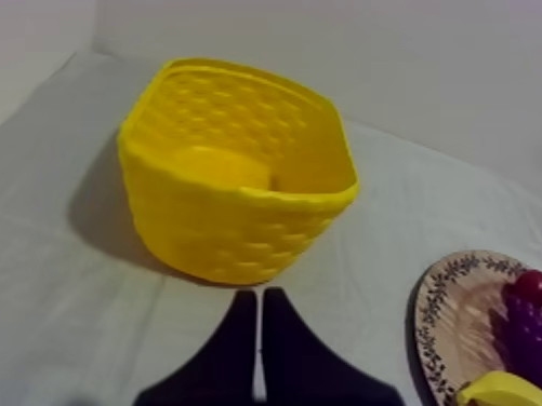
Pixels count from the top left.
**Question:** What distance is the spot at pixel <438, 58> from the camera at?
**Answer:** 615 mm

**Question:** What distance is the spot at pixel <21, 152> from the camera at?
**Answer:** 412 mm

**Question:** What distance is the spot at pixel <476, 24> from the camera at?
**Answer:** 570 mm

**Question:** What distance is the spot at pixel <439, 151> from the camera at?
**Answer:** 710 mm

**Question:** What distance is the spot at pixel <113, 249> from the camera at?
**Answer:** 350 mm

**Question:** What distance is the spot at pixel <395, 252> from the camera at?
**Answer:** 459 mm

